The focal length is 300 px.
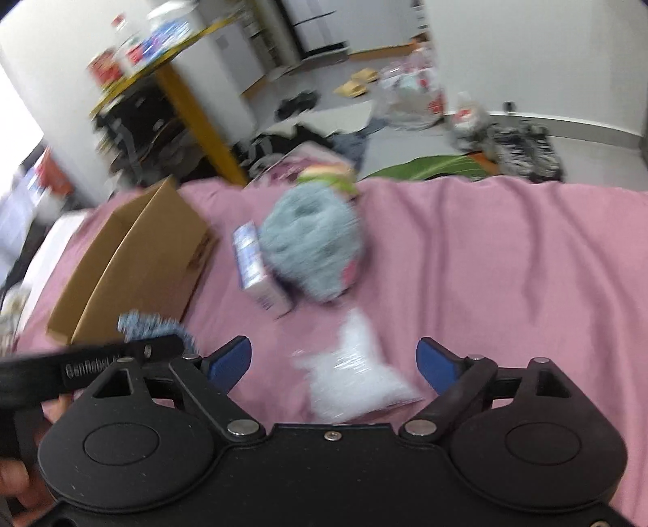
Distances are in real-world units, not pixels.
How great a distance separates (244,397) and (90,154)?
1612mm

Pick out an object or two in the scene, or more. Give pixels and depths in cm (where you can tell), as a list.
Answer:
- clear plastic bag [357,373]
- plush [312,247]: 21.0 cm

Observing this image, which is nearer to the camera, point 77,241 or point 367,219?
point 367,219

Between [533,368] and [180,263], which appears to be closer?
[533,368]

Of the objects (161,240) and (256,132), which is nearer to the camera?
(161,240)

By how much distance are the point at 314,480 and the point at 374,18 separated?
7.883 ft

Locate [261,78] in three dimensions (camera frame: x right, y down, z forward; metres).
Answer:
(-0.660, -1.735, 2.326)

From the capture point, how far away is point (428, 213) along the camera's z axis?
0.245m

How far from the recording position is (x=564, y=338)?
14.6 centimetres

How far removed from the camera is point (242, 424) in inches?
2.23

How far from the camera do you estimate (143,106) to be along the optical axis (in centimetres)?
98.8

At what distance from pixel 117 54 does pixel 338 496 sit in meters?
1.053

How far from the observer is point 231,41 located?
190.4cm

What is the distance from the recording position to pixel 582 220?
18.0 cm

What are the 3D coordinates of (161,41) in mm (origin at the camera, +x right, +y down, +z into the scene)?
(-408, -537, 475)

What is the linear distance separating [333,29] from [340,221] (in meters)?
2.882

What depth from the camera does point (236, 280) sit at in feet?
0.952

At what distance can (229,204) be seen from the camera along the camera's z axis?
0.361 meters
